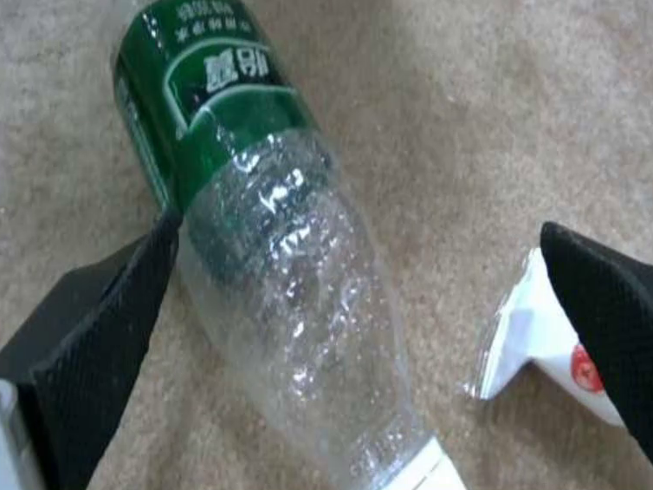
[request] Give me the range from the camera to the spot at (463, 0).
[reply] 30.7 centimetres
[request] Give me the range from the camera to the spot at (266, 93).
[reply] 13.2 centimetres
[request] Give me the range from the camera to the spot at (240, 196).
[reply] 12.1 centimetres
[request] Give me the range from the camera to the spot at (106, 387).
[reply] 8.7 centimetres
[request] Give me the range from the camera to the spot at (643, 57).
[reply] 32.8 centimetres
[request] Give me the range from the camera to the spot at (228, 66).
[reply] 13.2 centimetres
